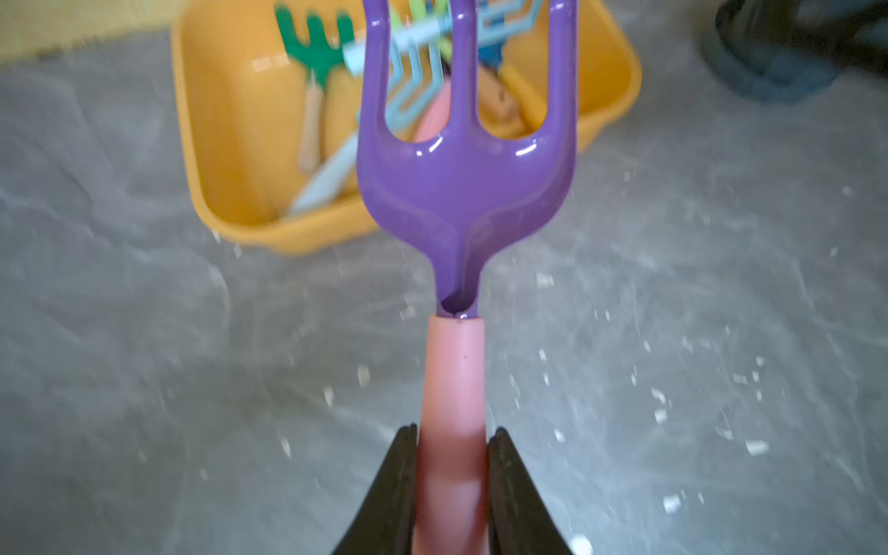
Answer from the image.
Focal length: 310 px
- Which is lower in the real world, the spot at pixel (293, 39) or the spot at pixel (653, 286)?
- The spot at pixel (653, 286)
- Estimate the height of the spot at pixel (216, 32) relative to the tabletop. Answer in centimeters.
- 3.4 centimeters
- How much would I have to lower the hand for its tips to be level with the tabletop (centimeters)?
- 15.3 centimeters
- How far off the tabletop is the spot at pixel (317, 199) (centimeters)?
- 1.7 centimeters
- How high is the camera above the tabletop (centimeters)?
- 25.9 centimeters
